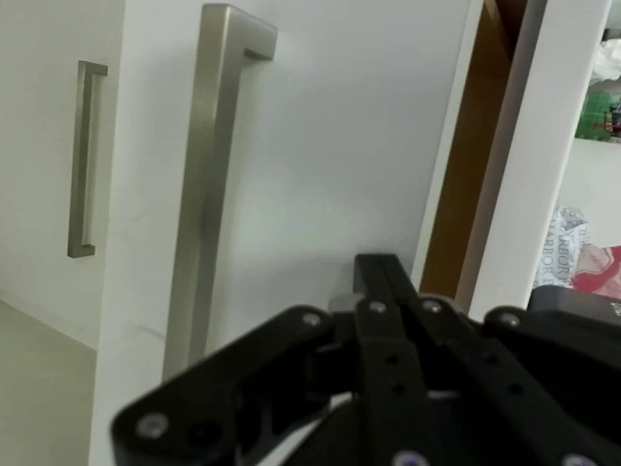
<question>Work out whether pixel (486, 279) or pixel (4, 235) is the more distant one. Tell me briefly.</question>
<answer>Pixel (4, 235) is farther.</answer>
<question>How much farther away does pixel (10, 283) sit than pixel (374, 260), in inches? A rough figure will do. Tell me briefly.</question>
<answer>23 inches farther.</answer>
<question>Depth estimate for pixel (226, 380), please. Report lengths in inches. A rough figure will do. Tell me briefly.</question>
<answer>4 inches, roughly.</answer>
